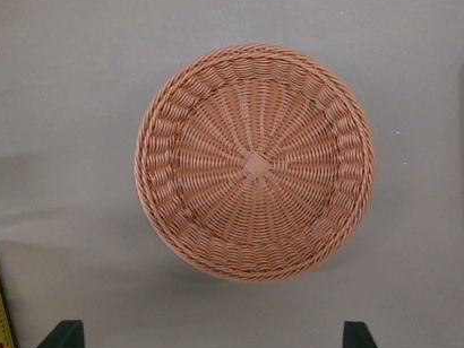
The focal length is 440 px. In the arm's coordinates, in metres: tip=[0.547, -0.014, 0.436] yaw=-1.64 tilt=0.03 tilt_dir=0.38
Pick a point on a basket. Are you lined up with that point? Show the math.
Basket: at (254, 162)
Spot straight below the gripper: (243, 183)
Error right in the image ≈ 0.014 m
Error up in the image ≈ 0.028 m
Image right, in the arm's axes = (cos(yaw), sin(yaw)) = (cos(-1.64), sin(-1.64)) = (-0.069, -0.998)
Image up, in the arm's axes = (-sin(yaw), cos(yaw)) = (0.998, -0.069)
Move = error right * image right + error up * image up = 0.014 * (-0.069, -0.998) + 0.028 * (0.998, -0.069) = (0.027, -0.016) m
New position = tip + move = (0.547, -0.014) + (0.027, -0.016) = (0.574, -0.030) m
Distance to move = sqrt(0.027^2 + (-0.016)^2) = 0.031 m
Lined up (within 0.02 m)? 0.031 >= 0.02, so no
